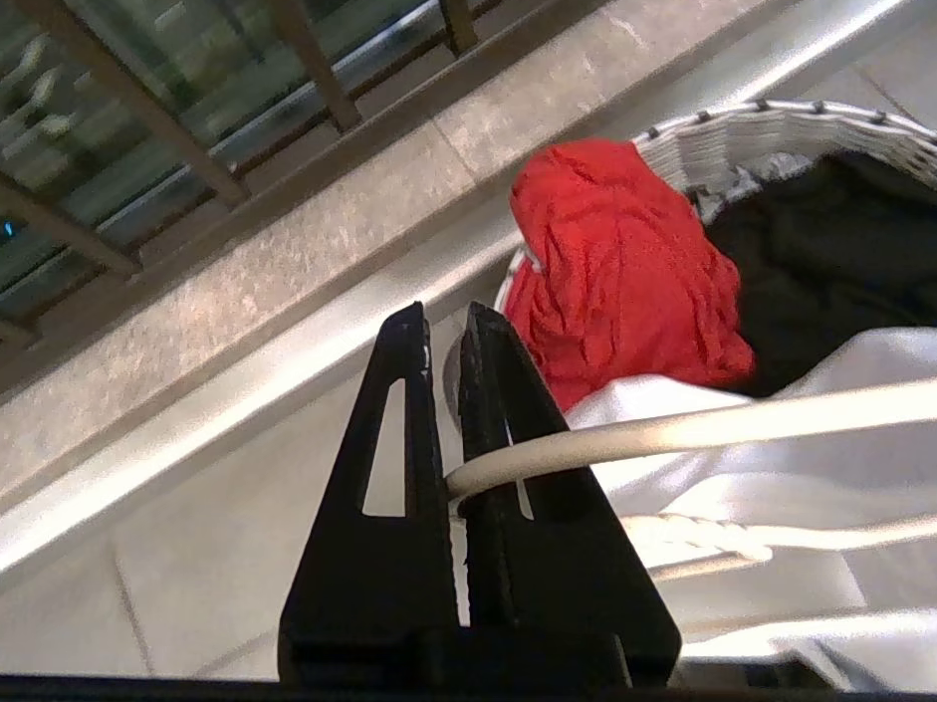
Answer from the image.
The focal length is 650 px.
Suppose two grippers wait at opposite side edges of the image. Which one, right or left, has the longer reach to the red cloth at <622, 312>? left
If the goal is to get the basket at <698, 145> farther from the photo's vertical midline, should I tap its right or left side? left
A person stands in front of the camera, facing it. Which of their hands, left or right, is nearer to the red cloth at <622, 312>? left
